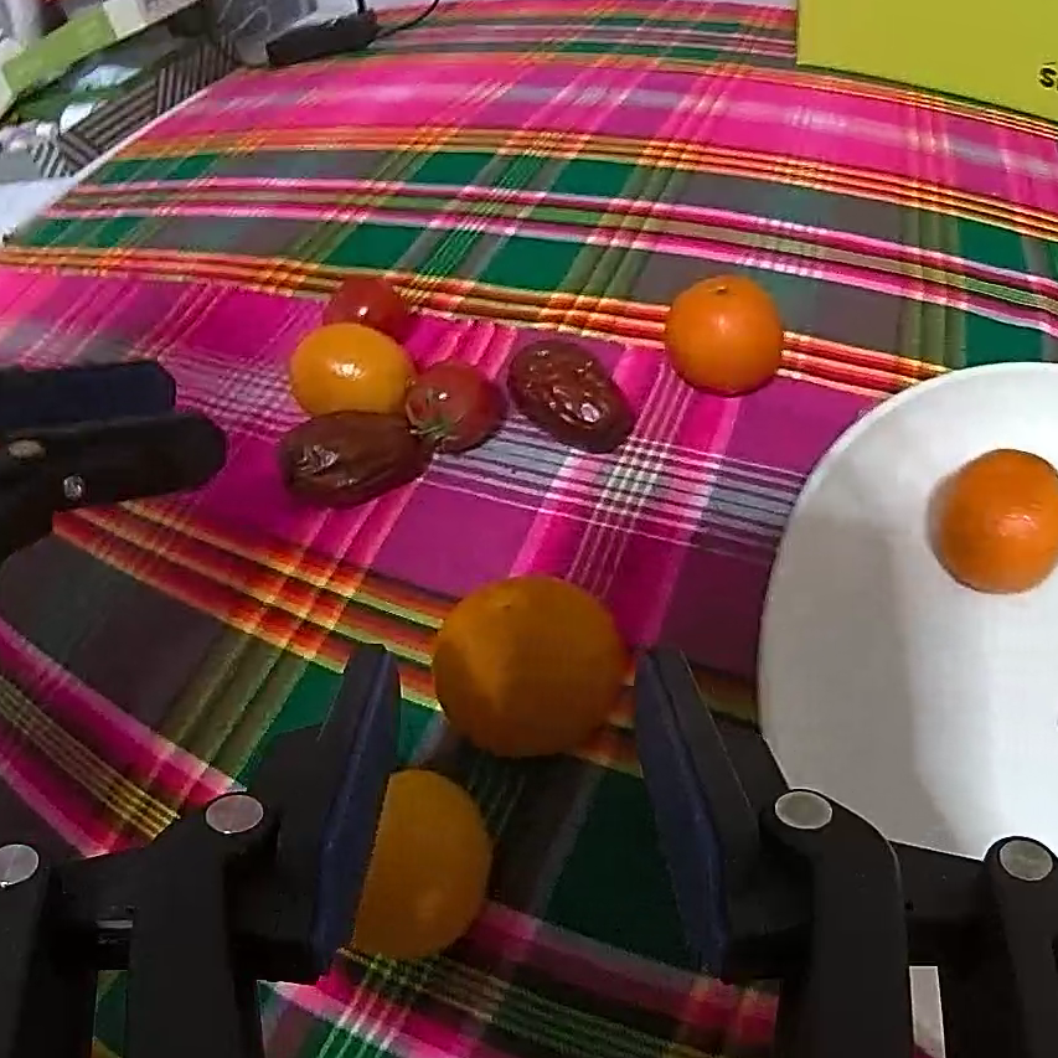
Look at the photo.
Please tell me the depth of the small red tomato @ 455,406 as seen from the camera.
Roughly 213 millimetres.
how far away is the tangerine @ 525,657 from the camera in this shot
It's 145 millimetres away.
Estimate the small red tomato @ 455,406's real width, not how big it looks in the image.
I'd estimate 26 millimetres.
